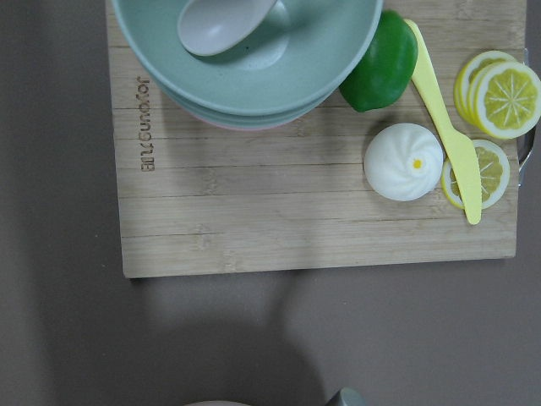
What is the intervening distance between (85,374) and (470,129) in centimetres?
38.4

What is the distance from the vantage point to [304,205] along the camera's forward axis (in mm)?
318

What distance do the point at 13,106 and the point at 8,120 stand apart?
1.1 centimetres

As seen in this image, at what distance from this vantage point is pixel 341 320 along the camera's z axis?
34.8 cm

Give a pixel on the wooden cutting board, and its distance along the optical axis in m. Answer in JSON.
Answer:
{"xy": [314, 211], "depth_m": 0.319}

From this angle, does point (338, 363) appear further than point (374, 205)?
Yes

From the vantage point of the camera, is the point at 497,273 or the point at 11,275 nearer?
the point at 11,275

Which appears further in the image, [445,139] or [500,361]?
[500,361]

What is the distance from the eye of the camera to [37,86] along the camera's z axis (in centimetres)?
30.2

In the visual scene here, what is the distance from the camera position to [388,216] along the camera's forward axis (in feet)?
1.07

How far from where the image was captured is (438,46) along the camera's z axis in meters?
0.32

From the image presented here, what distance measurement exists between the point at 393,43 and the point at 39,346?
36.4 cm

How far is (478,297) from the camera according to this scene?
358 mm

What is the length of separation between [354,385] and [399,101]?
0.25m

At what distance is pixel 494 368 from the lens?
1.207 ft

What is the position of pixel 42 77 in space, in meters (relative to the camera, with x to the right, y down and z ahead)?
(-0.177, -0.096, 0.302)

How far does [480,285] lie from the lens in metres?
0.36

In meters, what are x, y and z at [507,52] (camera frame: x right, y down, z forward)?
(0.195, -0.123, 0.321)
